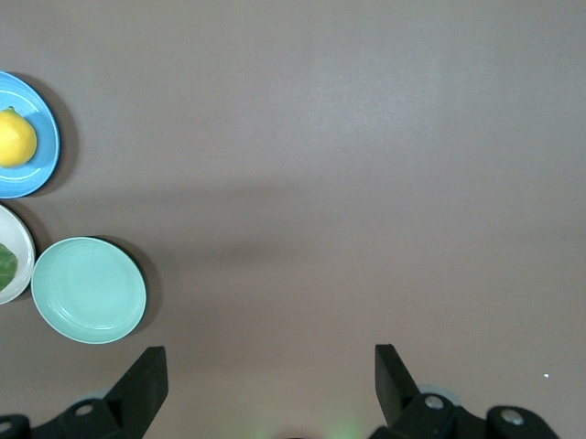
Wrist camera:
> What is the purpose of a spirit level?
A spirit level is used to check whether a surface is perfectly horizontal or vertical.
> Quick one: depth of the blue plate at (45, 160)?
564 mm
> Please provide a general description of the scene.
The photo shows a plain greyish surface with three round plates grouped towards the left side, one of which holds a yellow, lemon-like fruit and another a green item. Two dark gripper parts extend into view from the bottom, and the rest of the surface is largely empty.
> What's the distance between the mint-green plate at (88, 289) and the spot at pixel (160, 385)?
573 mm
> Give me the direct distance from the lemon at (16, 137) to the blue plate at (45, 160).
54 mm
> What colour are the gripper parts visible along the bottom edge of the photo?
The gripper parts are black.
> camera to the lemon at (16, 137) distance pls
519 mm
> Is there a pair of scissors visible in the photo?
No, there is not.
